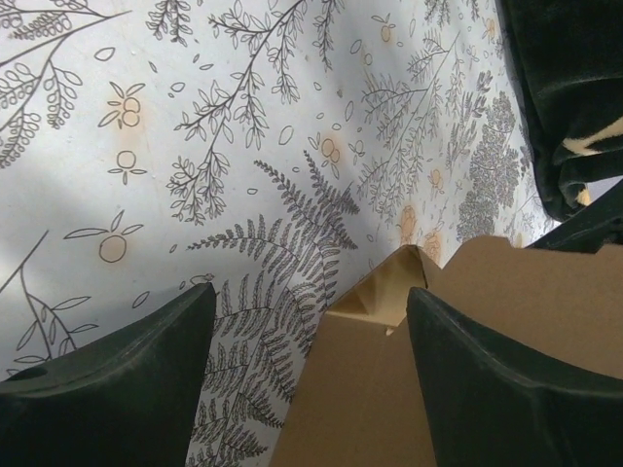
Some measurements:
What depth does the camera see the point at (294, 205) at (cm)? Approx. 18.4 cm
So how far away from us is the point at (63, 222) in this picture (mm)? Approx. 118 mm
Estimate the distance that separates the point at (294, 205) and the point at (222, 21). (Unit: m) Approx. 0.076 m
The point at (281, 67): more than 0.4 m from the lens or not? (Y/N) N
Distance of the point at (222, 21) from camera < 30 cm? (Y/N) Y
